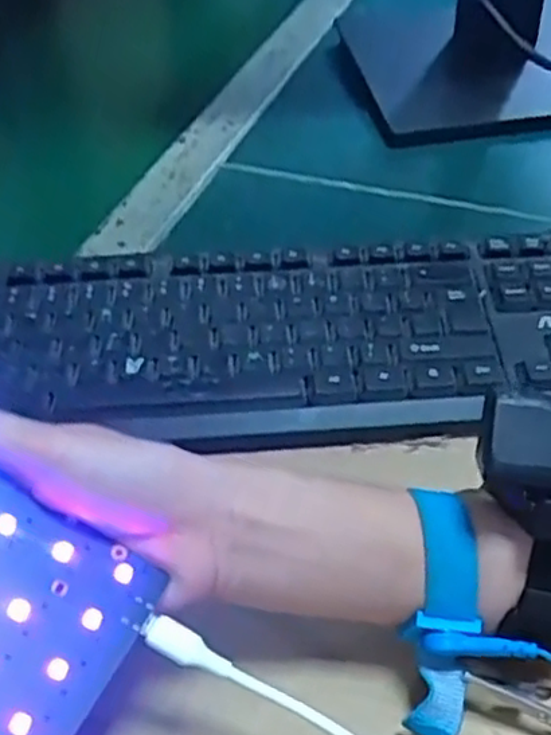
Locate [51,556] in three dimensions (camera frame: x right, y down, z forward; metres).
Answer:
(-0.070, 0.061, 0.266)

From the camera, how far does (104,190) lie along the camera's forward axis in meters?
1.243

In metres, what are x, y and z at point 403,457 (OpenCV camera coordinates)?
(0.061, 0.043, 0.394)

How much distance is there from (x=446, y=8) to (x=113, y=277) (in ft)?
1.307

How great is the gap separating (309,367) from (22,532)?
0.598 feet

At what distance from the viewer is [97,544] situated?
27.4cm

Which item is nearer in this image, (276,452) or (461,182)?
(276,452)

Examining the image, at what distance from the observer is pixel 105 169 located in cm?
121.9

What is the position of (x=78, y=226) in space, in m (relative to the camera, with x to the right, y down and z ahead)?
(-0.275, -0.188, 1.295)

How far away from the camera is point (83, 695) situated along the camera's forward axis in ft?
0.799

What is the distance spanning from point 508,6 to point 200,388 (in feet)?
1.249

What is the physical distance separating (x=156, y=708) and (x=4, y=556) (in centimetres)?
8.5

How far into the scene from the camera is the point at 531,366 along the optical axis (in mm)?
406

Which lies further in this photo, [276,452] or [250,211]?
[250,211]

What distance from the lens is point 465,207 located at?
550 millimetres

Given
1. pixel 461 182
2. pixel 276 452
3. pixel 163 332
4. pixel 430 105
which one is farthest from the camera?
pixel 430 105

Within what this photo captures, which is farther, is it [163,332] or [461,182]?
[461,182]

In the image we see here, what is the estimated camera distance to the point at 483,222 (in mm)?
546

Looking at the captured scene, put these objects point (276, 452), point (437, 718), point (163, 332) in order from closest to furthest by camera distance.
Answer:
1. point (437, 718)
2. point (276, 452)
3. point (163, 332)

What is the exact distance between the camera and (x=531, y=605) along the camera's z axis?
27.6cm

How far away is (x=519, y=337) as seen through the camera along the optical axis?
0.424m

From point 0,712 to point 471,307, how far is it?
30.4cm

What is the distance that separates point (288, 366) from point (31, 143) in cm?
88.2
